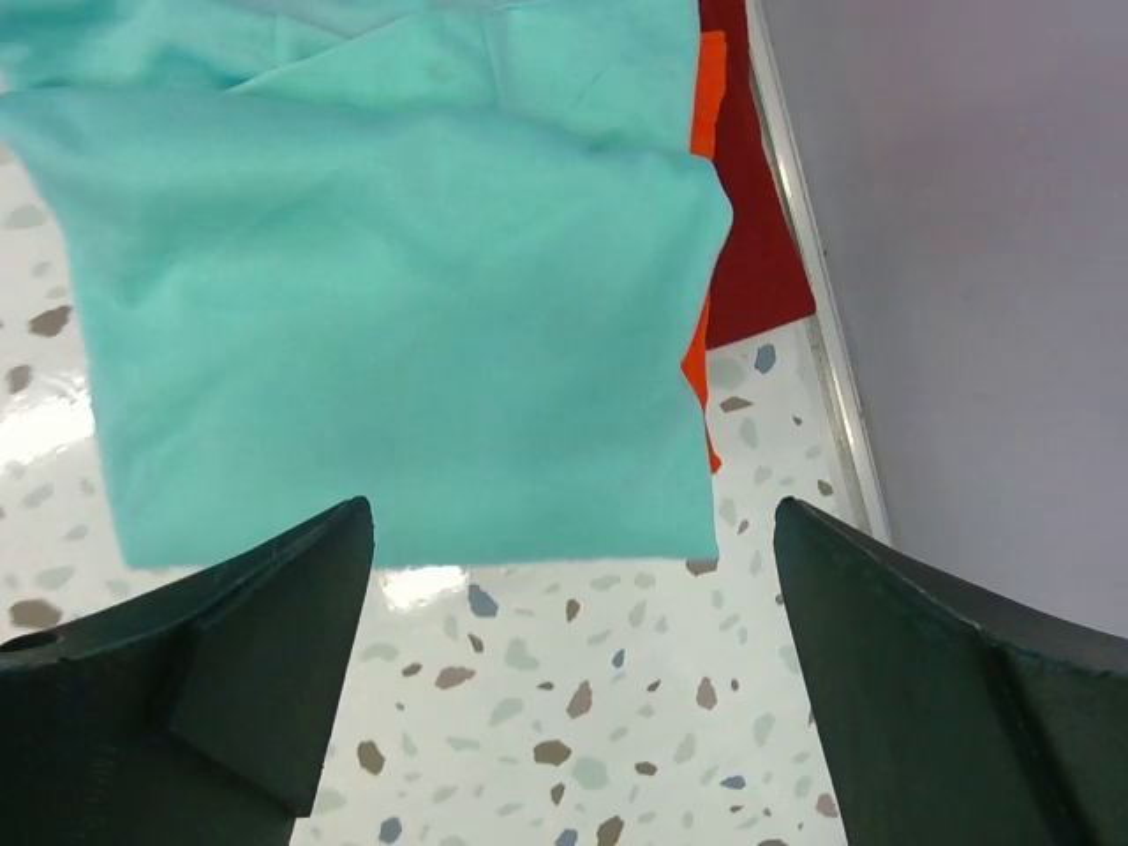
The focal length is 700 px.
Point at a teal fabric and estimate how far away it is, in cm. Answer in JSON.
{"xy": [393, 263], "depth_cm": 23.6}
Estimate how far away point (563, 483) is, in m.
0.260
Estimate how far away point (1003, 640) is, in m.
0.074
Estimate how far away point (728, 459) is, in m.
0.384
